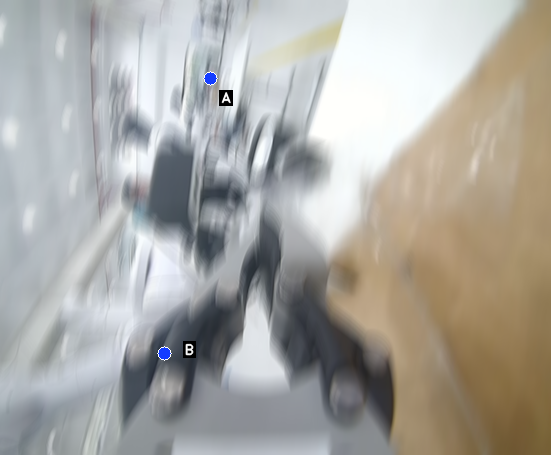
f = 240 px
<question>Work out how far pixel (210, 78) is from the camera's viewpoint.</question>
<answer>around 5.8 metres</answer>
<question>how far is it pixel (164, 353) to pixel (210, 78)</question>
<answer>around 7.0 metres</answer>
